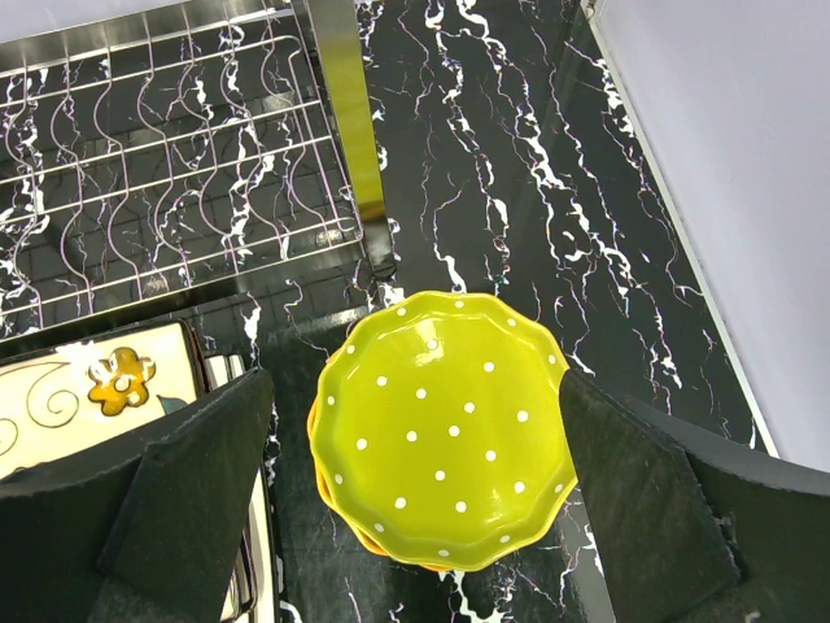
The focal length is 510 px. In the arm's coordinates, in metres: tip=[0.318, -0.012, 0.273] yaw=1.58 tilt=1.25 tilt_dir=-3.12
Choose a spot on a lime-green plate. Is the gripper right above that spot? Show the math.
Lime-green plate: pixel (438, 448)
Going straight down, the gripper lands at: (426, 462)
Gap right in the picture ≈ 0.009 m
Gap up in the picture ≈ 0.010 m
Picture right, in the arm's axes = (cos(yaw), sin(yaw)) = (cos(1.58), sin(1.58)) = (-0.009, 1.000)
Picture up, in the arm's axes = (-sin(yaw), cos(yaw)) = (-1.000, -0.009)
Move = gap right × picture right + gap up × picture up = 0.009 × (-0.009, 1.000) + 0.010 × (-1.000, -0.009) = (-0.010, 0.009) m
Target = tip + move = (0.318, -0.012) + (-0.010, 0.009) = (0.308, -0.003) m
Length of the move = √((-0.010)² + 0.009²) = 0.013 m
Lined up (within 0.02 m)? 0.013 < 0.02, so yes
